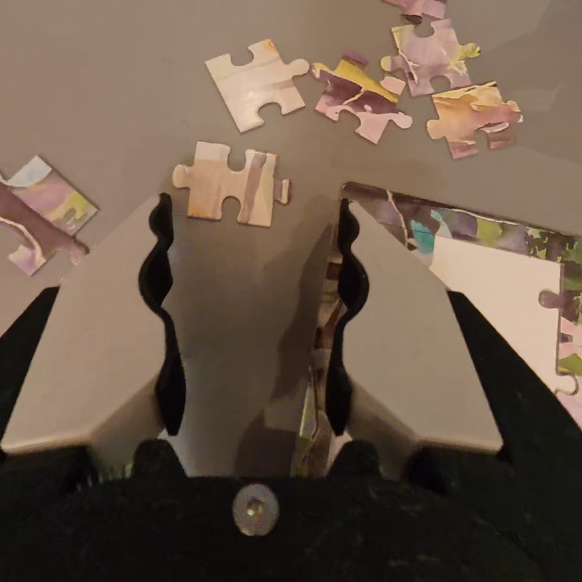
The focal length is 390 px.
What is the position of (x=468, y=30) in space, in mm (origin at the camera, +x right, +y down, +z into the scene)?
(84, -126, 179)

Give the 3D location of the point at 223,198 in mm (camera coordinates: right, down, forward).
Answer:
(-28, -39, 153)

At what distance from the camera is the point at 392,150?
0.169m

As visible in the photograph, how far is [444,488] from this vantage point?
0.063 meters

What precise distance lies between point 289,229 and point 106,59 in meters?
0.101

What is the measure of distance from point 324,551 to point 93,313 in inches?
2.43

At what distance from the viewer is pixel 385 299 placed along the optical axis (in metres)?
0.092

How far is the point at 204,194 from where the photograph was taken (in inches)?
5.94

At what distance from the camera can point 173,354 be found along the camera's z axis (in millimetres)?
77

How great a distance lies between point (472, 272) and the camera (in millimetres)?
177

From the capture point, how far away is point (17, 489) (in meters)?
0.057

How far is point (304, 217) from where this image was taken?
160 millimetres

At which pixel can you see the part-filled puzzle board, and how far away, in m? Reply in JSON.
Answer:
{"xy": [504, 270], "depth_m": 0.180}

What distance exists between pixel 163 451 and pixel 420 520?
0.036m
